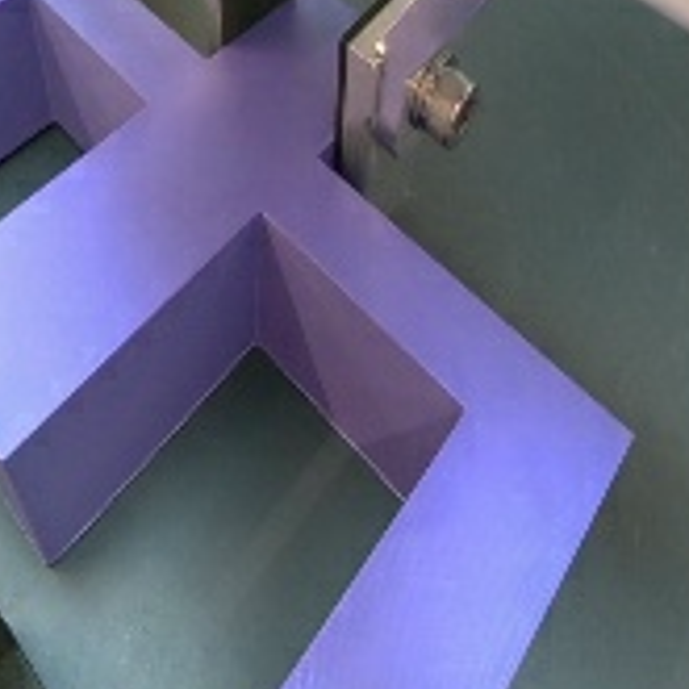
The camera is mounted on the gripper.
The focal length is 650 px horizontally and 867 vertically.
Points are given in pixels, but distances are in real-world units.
Operator: How much is the distance from the spot at pixel (286, 540) to the spot at pixel (306, 407)?
Robot: about 22 millimetres
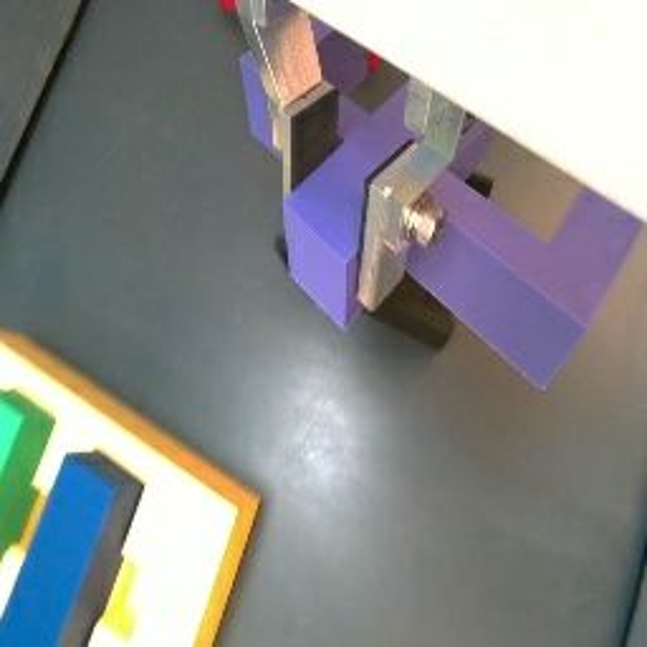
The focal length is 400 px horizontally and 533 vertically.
Operator: How much is the distance from the spot at pixel (185, 120) to the spot at pixel (430, 408)?
Robot: about 272 millimetres
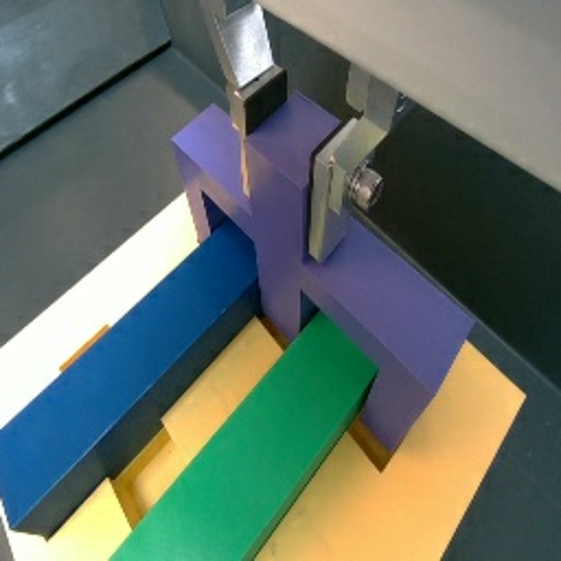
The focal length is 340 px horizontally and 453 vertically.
Operator: How much is the distance from the spot at pixel (136, 104) to the spot at pixel (88, 178)?
Robot: about 95 millimetres
